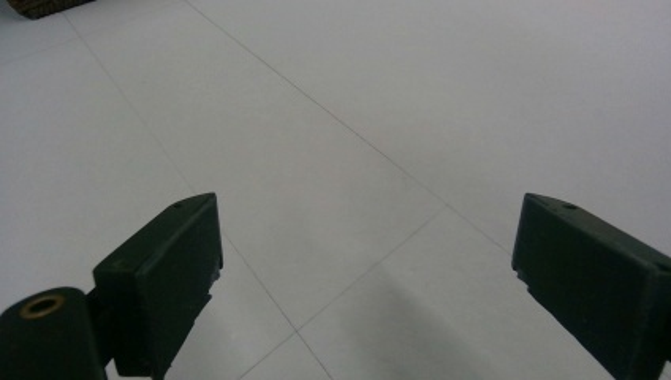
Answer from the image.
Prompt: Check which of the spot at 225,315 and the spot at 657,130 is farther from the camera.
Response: spot at 657,130

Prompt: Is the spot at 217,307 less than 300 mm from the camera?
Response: Yes.

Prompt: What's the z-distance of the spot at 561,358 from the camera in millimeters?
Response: 129

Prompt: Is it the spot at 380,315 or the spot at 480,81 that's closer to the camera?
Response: spot at 380,315

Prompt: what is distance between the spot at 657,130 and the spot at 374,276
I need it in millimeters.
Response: 189

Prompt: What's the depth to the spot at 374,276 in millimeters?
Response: 153

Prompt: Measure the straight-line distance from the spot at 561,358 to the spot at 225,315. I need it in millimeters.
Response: 133

